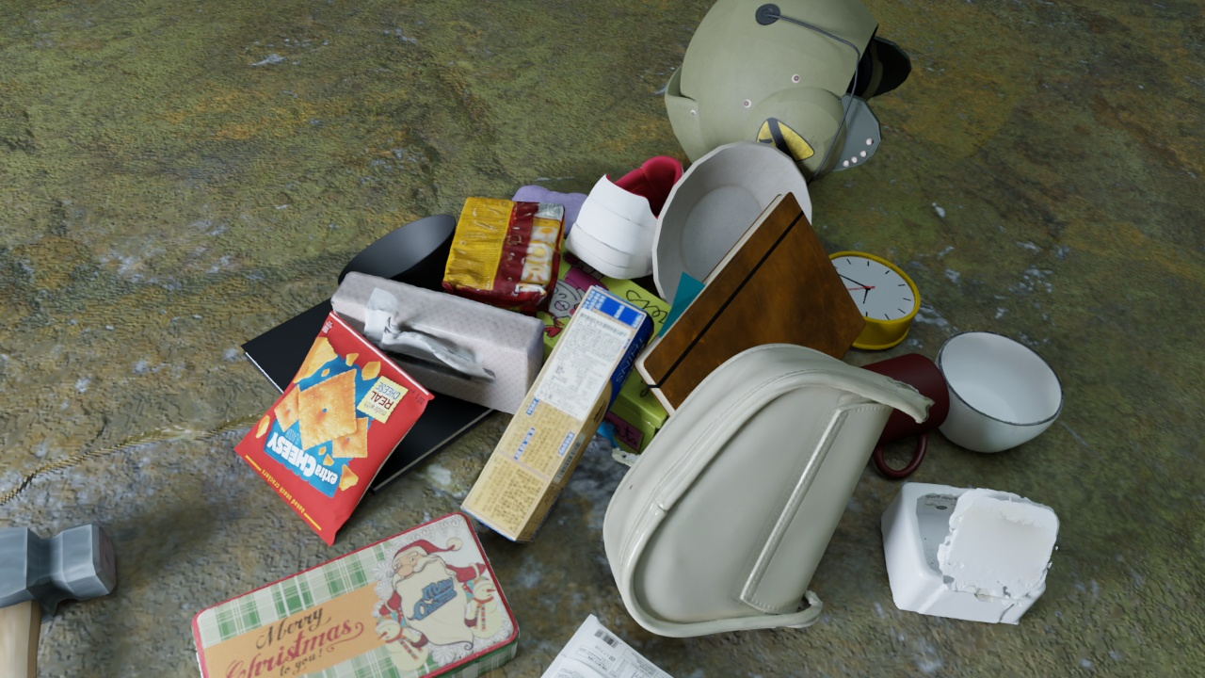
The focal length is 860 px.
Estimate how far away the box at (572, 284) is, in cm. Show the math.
Opposite edges: (562, 250), (639, 452)
True span ≈ 20.0 cm
Span in pixels = √((639 − 562)² + (452 − 250)²) = 216 px
Distance = focal length × true span / span in pixels = 860 × 20.0 / 216 = 79.6 cm
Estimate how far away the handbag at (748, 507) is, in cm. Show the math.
Opposite edges: (819, 350), (664, 637)
True span ≈ 24.7 cm
Span in pixels = √((819 − 664)² + (637 − 350)²) = 326 px
Distance = focal length × true span / span in pixels = 860 × 24.7 / 326 = 65.2 cm
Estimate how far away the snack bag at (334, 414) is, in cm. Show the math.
Opposite edges: (383, 353), (281, 497)
True span ≈ 14.4 cm
Span in pixels = √((383 − 281)² + (497 − 353)²) = 176 px
Distance = focal length × true span / span in pixels = 860 × 14.4 / 176 = 70.4 cm
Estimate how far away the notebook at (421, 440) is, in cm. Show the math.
Opposite edges: (301, 312), (434, 454)
True span ≈ 17.8 cm
Span in pixels = √((434 − 301)² + (454 − 312)²) = 195 px
Distance = focal length × true span / span in pixels = 860 × 17.8 / 195 = 78.5 cm
